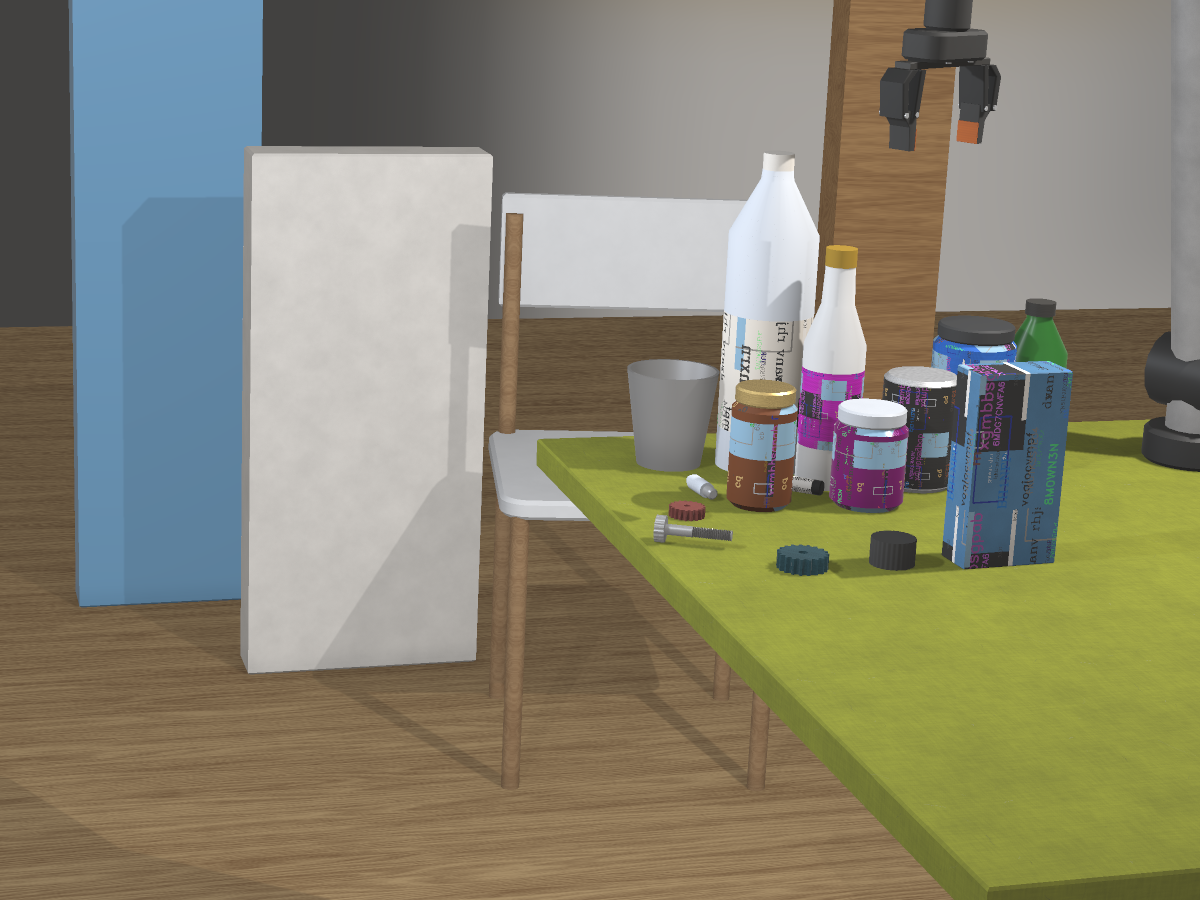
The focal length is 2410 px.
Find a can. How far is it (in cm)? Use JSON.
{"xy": [925, 423], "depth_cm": 229.6}
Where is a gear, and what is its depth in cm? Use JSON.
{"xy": [802, 560], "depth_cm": 204.8}
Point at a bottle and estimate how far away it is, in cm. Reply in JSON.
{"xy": [830, 365], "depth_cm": 228.0}
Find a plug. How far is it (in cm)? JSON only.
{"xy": [701, 486], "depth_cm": 226.4}
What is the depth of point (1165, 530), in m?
2.23
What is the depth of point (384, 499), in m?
4.07
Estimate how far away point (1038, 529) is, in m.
2.10
